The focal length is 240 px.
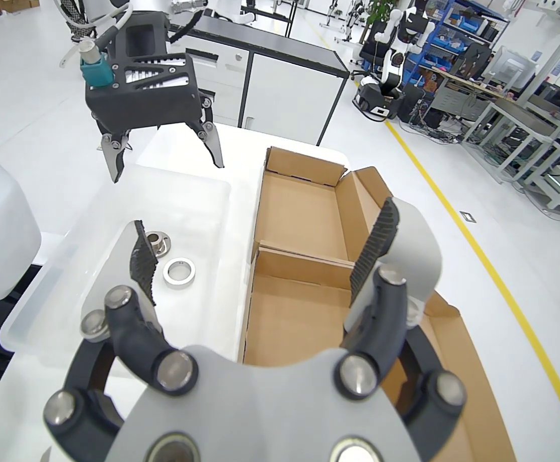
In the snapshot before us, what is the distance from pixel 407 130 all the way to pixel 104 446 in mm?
4055

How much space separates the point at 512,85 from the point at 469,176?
1957 millimetres

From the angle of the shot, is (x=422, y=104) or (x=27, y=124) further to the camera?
(x=422, y=104)

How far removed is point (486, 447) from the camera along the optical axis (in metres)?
0.38

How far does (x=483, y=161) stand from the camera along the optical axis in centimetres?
328.5

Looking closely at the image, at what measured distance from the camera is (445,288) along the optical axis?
1.60m

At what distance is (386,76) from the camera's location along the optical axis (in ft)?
10.40

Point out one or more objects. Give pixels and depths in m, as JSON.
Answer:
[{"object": "flanged hub", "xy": [159, 242], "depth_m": 0.402}]

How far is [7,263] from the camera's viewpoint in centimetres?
34.2

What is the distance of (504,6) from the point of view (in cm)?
346.1

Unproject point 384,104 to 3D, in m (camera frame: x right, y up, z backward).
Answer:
(1.423, 1.731, -3.190)

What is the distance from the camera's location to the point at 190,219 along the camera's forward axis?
1.546 feet

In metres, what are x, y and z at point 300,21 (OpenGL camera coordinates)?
(0.419, 4.518, -4.727)

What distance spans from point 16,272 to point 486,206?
130.51 inches

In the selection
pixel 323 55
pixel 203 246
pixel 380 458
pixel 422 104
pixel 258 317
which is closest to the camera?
pixel 380 458

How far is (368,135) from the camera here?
9.509ft

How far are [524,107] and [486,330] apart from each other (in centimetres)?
377.3

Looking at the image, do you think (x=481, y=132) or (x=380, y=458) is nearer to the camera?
(x=380, y=458)
